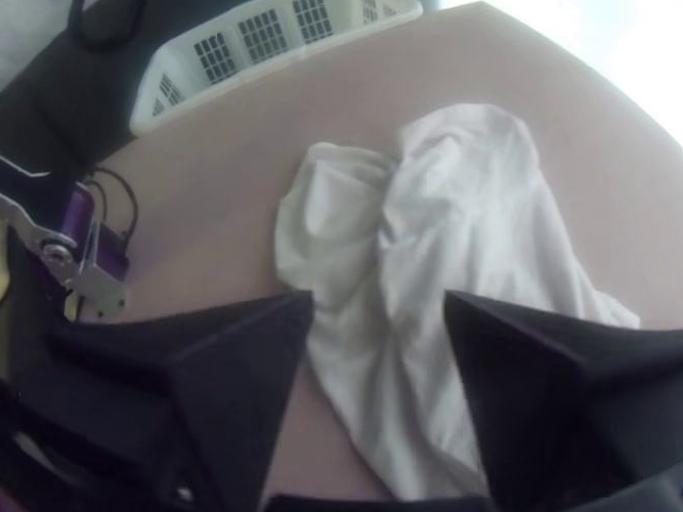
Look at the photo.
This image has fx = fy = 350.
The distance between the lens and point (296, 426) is 10 in.
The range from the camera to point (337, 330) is 11 in.
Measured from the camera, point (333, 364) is 10 in away.
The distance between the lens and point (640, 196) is 10 in.
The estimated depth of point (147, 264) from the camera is 14 in.
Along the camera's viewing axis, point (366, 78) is 16 in out.
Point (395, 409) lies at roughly 9 in from the camera.
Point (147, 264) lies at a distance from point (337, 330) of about 9 in.
